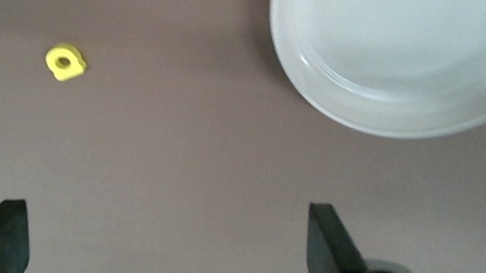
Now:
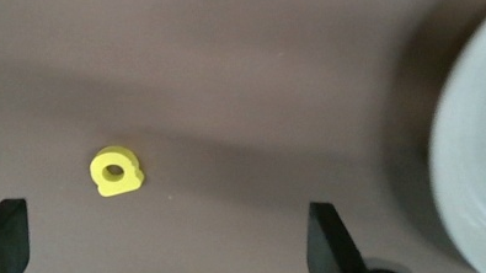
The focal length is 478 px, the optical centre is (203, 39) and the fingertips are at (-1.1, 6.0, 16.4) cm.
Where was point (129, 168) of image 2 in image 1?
[73, 59]
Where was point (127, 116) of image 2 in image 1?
[67, 20]
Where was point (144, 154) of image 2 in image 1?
[83, 45]
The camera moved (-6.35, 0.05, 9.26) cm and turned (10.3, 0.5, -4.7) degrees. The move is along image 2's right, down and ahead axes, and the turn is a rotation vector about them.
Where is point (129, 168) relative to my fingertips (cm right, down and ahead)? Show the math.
In image 1: (73, 59)
Lens distortion: small
With the camera's turn undone = (73, 59) rotated by (-10.3, -0.5, 4.7) degrees = (61, 135)
Disparity in x = 61 - 129 = -68 px
Pixels from centre = 61 - 203 = -142 px
Depth = (focal length · move right - pixels from centre · move ahead) / disparity = (478 · (-6.35) - (-142) · 9.26) / (-68) = (-3035.3 - (-1314.92)) / (-68) = -1720.38 / (-68) = 25.3 cm
Right of the camera = (x - centre x) · depth / focal length = (129 - 203) · 25.3 / 478 = -3.9 cm
Down from the camera = (y - centre y) · depth / focal length = (168 - 39) · 25.3 / 478 = 6.8 cm
From the fingertips = (right, down, depth) - fingertips = (-3.9, 6.8, 25.3) - (-1.1, 6.0, 16.4) = (-2.8, 0.8, 8.9) cm
If I closed now, would that point be between the fingertips? no
